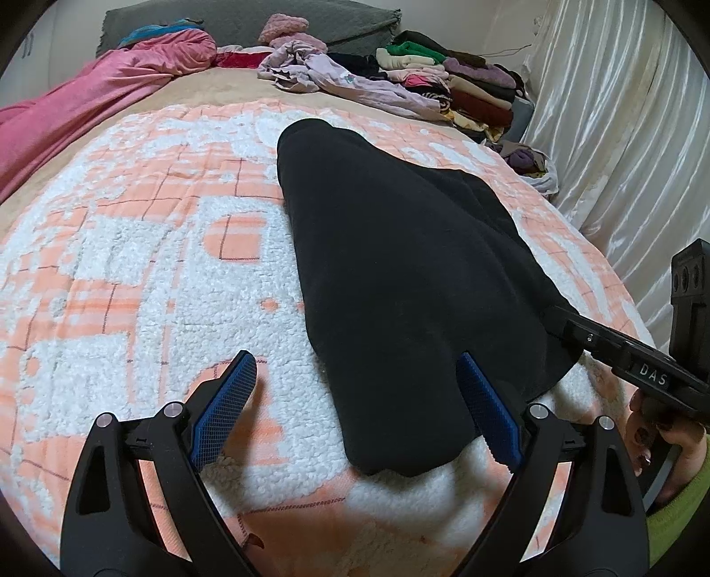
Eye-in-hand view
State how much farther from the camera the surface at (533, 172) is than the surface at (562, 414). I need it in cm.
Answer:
109 cm
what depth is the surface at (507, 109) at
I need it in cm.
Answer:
136 cm
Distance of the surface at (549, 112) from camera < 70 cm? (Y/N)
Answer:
N
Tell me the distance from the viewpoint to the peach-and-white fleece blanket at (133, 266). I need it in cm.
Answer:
14 cm
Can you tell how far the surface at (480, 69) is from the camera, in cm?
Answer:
127 cm
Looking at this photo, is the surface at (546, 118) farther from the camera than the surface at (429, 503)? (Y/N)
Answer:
Y
